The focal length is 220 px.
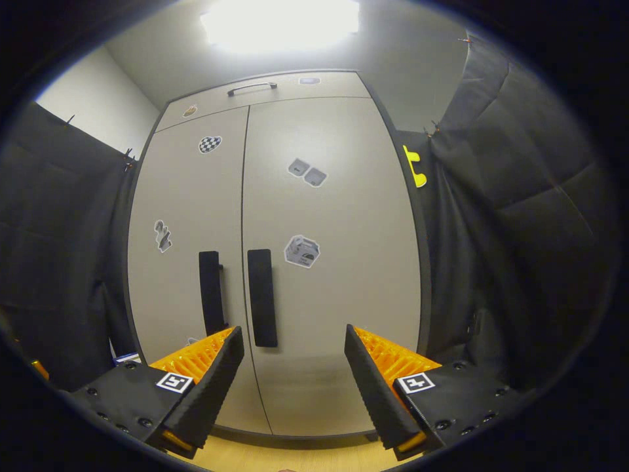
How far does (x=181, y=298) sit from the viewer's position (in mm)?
273

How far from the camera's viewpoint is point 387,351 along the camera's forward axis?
0.333 feet

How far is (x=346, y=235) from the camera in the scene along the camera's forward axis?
28.2 cm

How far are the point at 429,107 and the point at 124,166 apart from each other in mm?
2184

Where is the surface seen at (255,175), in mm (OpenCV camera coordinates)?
(-90, -107, 306)

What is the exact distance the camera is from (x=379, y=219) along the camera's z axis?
284 millimetres

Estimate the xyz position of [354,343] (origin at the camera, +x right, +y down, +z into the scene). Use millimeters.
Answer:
(28, 80, 121)

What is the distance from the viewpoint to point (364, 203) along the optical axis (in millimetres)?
289

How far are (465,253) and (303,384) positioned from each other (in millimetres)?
913

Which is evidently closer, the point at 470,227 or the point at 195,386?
the point at 195,386

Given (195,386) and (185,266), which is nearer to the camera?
(195,386)

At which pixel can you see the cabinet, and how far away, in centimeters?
(334, 196), 29.3 centimeters

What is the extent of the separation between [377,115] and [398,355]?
0.409 m

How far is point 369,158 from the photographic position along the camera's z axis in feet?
0.996

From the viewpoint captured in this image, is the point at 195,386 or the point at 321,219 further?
the point at 321,219

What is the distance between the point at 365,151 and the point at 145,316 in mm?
506

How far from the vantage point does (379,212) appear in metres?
0.286

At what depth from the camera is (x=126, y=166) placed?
98.0 cm
